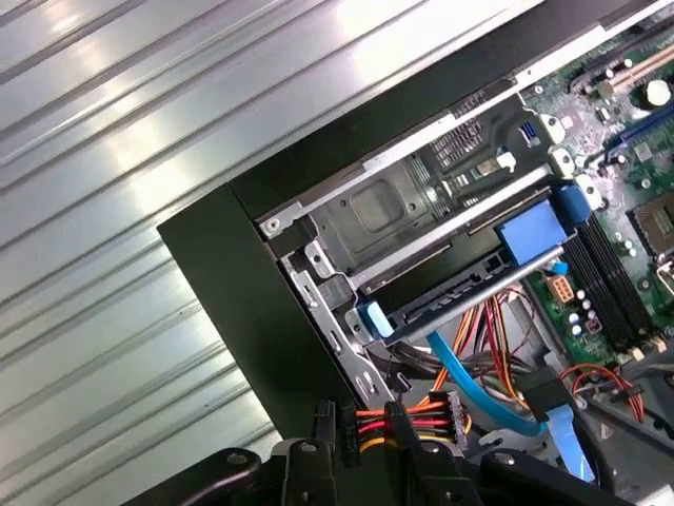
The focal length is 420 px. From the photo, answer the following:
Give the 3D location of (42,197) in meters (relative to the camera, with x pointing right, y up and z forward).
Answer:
(-0.243, 0.050, 0.340)

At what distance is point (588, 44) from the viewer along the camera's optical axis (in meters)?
0.18

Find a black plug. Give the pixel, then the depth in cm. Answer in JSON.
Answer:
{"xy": [351, 434], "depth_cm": 15.0}

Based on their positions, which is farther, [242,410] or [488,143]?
[242,410]

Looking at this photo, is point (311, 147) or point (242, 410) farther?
point (242, 410)

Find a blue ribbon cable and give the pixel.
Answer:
(474,385)

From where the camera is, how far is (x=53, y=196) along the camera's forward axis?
0.34 m

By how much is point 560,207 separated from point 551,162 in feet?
0.07

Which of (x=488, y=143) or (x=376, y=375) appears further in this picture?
(x=488, y=143)

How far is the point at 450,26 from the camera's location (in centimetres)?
34.5

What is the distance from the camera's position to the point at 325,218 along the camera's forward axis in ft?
1.12

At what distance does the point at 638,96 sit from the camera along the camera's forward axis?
1.091ft

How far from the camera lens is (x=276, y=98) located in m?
0.34

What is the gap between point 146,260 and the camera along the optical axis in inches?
13.55

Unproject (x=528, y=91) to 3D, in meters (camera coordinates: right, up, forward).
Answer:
(0.152, 0.133, 0.329)

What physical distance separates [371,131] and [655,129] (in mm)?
298

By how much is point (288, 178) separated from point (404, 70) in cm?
22.6

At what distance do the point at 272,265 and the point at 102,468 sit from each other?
0.968ft

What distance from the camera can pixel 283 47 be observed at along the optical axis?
0.34 m
